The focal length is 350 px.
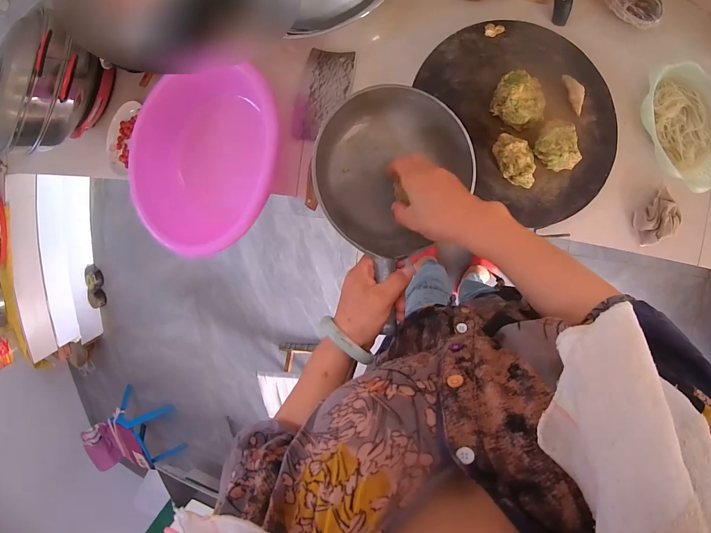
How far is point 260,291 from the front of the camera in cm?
142.3

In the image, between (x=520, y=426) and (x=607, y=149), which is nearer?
(x=520, y=426)

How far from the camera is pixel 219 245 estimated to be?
530mm

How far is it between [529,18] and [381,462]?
0.67 metres

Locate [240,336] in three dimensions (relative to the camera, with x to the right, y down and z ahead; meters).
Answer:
(-0.524, 0.314, 1.506)

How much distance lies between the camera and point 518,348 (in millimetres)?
231

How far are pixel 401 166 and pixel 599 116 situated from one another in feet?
1.09

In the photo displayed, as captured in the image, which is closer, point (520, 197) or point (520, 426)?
point (520, 426)

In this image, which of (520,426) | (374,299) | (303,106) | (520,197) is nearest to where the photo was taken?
(520,426)

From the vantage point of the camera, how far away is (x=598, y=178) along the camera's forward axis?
0.43 m

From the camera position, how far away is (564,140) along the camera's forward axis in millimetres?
404

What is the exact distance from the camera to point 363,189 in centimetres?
46.7

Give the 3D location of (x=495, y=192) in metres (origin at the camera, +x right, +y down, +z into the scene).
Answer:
(0.200, -0.107, 0.473)

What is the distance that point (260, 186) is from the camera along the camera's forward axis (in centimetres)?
49.9

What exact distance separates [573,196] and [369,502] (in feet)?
1.62

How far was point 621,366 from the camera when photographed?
0.12m

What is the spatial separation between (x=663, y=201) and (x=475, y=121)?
1.200 feet

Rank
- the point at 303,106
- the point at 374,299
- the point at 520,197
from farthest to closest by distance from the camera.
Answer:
the point at 303,106
the point at 520,197
the point at 374,299

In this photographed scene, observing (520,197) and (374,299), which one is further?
(520,197)

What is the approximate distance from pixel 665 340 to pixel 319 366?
1.107 feet

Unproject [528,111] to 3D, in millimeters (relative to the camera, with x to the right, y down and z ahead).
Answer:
(231, -215, 407)

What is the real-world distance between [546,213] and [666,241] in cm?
26.1

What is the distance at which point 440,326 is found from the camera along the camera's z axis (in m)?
0.38
